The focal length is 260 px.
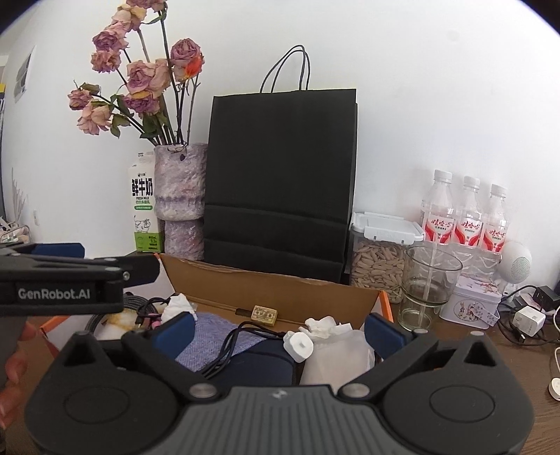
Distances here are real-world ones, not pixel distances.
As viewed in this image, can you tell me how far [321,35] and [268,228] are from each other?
1.320 ft

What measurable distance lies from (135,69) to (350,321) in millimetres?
501

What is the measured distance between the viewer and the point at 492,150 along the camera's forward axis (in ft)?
1.13

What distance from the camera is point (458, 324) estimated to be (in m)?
0.34

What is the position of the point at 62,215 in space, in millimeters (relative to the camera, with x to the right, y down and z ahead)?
(-968, -165, 840)

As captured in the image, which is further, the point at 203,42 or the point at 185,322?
the point at 203,42

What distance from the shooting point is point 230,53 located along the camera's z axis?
436mm

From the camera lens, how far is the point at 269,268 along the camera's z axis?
17.54 inches

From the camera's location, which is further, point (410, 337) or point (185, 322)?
point (185, 322)

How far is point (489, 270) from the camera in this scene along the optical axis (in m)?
0.37

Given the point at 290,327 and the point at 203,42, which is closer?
the point at 290,327

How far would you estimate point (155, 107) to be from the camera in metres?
0.35

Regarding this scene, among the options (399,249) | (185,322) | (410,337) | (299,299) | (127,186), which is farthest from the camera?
(127,186)

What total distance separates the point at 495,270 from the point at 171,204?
0.64 metres

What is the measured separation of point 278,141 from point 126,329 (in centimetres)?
33.2

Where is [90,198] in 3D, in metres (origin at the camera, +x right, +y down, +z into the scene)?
(-0.682, -0.193, 0.731)

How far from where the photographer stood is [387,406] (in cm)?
4.7

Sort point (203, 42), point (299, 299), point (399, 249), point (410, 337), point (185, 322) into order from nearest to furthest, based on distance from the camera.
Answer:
point (410, 337) < point (185, 322) < point (299, 299) < point (399, 249) < point (203, 42)

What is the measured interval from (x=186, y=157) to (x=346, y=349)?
0.41 m

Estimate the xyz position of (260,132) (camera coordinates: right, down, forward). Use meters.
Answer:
(-0.034, -0.192, 0.382)

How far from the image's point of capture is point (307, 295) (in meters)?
0.33

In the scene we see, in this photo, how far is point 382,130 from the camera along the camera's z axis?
0.41m

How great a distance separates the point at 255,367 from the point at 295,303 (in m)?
0.15
